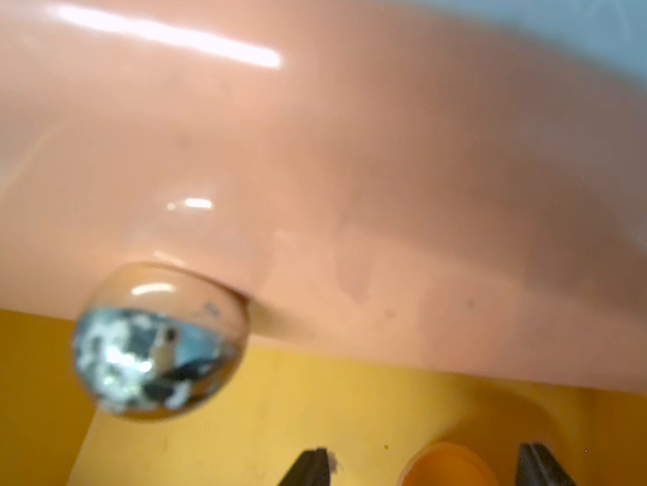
Query: Relative to the camera, is the spot at column 2, row 160 farther off than the spot at column 51, row 382? Answer in JSON.
Result: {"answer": false}
Query: Please report the distance between the lens and the spot at column 54, row 51. (Unit: m) Answer in JSON.
Result: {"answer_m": 0.05}
Query: Which object has the greater depth, the spot at column 68, row 410 or the spot at column 59, row 225? Answer in JSON.
Result: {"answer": "spot at column 68, row 410"}
